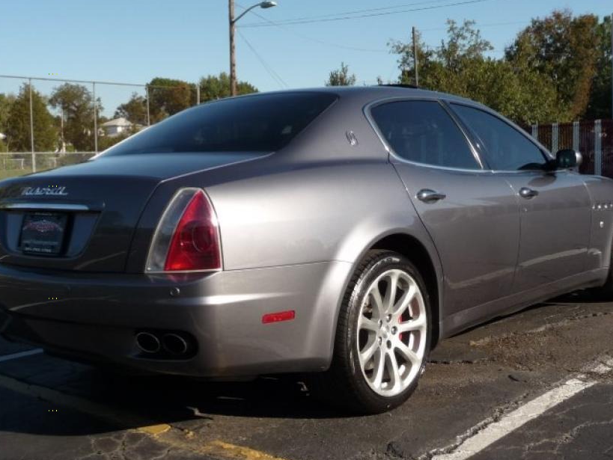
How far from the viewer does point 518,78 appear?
39551 mm

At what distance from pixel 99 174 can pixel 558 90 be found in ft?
167

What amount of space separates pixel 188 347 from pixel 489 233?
6.27 feet

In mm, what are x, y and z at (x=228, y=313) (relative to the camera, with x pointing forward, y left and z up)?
(2954, 294, -316)

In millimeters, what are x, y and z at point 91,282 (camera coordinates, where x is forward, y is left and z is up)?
(3059, 844, -206)

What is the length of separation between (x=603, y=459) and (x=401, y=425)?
802 millimetres

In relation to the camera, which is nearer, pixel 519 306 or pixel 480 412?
pixel 480 412

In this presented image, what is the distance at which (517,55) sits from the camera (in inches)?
1692

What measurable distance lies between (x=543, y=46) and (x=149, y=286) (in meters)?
52.6

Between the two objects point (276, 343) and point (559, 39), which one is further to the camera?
point (559, 39)

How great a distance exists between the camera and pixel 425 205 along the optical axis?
12.4 ft

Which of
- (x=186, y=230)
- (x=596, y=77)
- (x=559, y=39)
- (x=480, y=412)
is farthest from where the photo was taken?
(x=596, y=77)

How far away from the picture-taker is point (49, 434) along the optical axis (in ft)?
11.0

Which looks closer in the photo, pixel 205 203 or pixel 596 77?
pixel 205 203

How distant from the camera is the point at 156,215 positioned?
299 centimetres

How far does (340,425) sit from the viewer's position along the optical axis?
11.1 feet

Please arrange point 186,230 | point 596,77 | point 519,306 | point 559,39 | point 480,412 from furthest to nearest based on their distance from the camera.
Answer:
point 596,77 > point 559,39 > point 519,306 > point 480,412 > point 186,230

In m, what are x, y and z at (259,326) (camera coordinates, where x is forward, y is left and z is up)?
(3.04, 0.18, -0.37)

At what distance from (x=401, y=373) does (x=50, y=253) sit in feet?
5.42

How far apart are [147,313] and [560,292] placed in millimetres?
3053

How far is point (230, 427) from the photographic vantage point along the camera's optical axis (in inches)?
134

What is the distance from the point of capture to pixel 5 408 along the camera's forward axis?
147 inches

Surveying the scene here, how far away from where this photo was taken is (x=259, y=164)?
3.26 meters
